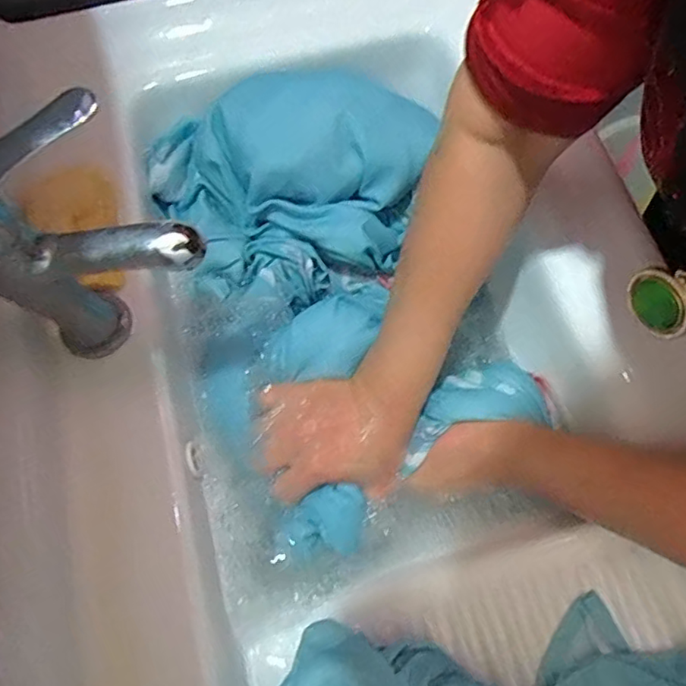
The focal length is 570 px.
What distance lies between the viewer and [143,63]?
20.42 inches

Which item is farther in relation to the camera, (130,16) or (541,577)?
(130,16)

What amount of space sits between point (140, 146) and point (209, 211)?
0.096 m

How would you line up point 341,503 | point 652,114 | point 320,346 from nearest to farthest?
point 652,114
point 341,503
point 320,346

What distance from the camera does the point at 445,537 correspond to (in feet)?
1.409

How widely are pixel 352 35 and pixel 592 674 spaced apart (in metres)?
0.545

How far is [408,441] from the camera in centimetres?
44.4

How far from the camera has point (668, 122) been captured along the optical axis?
24.5cm

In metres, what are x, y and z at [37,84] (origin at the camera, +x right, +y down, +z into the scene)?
(-0.264, -0.223, 0.492)

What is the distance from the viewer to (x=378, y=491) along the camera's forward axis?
437 mm

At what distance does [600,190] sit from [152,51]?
0.409 m

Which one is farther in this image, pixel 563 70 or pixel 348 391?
pixel 348 391

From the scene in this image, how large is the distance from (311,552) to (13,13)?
52.3 cm

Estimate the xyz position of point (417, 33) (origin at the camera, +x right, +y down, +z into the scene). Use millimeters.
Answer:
(72, -297, 547)

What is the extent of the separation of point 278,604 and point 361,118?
37.6 centimetres

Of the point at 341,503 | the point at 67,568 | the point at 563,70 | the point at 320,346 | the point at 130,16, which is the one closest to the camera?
the point at 563,70

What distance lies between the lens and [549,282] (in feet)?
1.494

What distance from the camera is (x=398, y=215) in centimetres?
52.5

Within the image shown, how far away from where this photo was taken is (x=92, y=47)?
0.509 m

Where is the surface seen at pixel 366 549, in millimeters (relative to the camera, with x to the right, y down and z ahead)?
(17, 153, 422)

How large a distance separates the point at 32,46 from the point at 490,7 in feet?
1.344

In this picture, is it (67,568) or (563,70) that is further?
(67,568)

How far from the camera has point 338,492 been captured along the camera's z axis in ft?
1.376
